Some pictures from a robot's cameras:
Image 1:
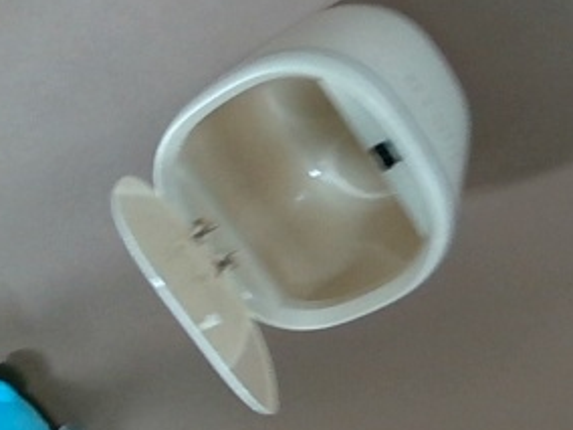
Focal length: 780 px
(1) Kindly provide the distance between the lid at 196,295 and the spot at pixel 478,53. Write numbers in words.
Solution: eight inches
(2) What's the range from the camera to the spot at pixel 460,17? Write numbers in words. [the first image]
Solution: seventeen inches
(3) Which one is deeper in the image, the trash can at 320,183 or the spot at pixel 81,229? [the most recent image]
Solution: the spot at pixel 81,229
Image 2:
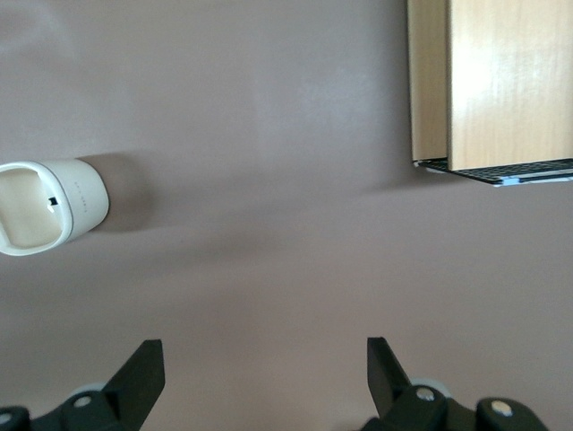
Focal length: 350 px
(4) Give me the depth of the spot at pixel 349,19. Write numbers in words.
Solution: twenty-one inches
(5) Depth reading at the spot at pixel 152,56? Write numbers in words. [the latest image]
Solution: twenty-two inches
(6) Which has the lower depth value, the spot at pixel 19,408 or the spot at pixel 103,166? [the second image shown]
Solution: the spot at pixel 19,408
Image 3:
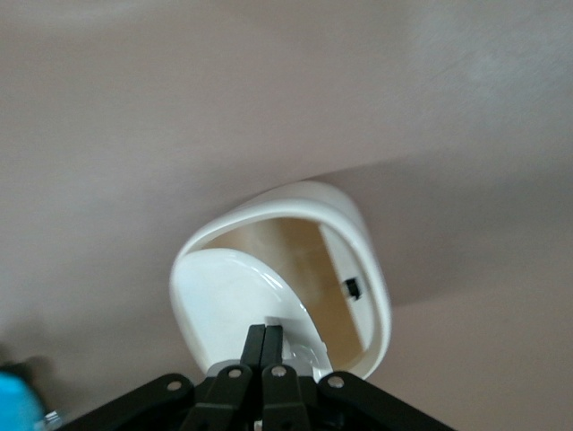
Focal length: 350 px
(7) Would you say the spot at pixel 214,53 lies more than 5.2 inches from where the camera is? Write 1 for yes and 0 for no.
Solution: 1
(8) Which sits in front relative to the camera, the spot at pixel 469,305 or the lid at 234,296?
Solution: the lid at 234,296
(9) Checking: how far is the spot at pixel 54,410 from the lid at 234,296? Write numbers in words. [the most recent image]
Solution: nineteen inches
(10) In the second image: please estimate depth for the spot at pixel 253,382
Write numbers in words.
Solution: twenty-seven inches
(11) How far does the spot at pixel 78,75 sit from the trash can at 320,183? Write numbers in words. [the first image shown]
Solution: eight inches
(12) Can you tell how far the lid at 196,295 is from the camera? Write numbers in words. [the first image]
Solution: fifteen inches
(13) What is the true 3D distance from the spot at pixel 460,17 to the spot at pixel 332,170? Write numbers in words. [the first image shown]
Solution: four inches
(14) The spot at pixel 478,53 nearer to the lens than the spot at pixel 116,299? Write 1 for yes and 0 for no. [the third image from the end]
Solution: 1
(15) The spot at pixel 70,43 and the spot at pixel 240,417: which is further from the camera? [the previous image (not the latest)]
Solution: the spot at pixel 240,417
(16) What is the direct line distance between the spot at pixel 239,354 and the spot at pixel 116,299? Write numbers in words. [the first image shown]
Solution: ten inches
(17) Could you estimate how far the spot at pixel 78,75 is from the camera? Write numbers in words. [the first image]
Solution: twenty-one inches
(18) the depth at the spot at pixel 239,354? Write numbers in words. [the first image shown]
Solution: fifteen inches
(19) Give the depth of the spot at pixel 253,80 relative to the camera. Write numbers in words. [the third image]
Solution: twelve inches
